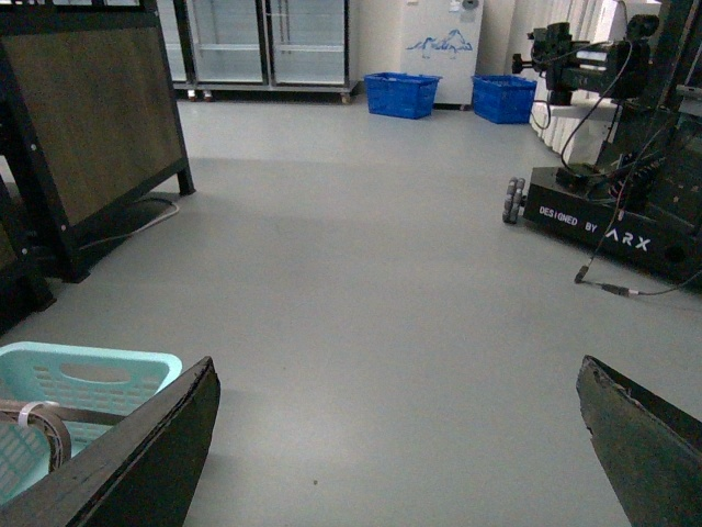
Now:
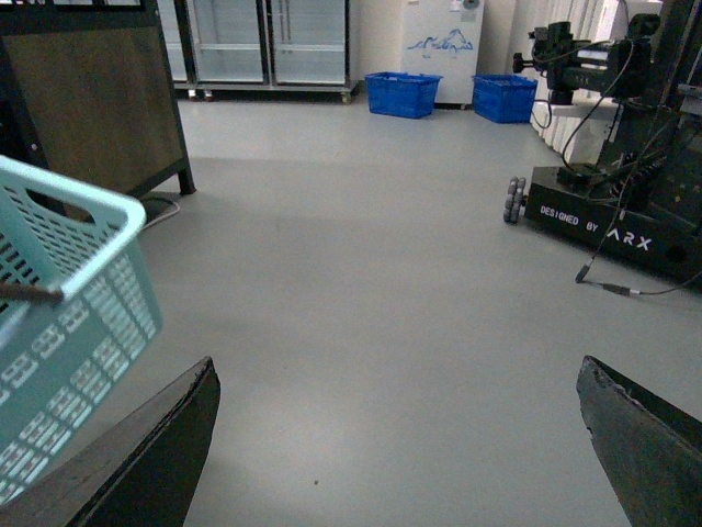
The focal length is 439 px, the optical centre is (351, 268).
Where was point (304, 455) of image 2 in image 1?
[303, 455]
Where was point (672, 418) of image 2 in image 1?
on the gripper
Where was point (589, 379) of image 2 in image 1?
on the gripper
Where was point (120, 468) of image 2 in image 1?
on the gripper
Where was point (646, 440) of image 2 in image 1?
on the gripper
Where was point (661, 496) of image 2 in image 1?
on the gripper
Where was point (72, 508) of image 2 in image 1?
on the gripper
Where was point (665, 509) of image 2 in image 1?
on the gripper
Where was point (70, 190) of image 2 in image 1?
moved
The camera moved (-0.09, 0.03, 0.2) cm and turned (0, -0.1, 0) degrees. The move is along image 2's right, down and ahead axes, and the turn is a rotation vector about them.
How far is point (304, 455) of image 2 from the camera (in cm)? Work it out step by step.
Match in image 1: (303, 455)
Lens distortion: small
Without the rotation = (303, 455) rotated by (0, 0.1, 0) degrees = (304, 455)
Disparity in x = 304 - 304 = 0 px, too small to triangulate
Estimated depth ≈ 71.4 cm
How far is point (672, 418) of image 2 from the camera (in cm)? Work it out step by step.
Match in image 1: it moves with the camera, so can't triangulate
Estimated depth ≈ 7.7 cm
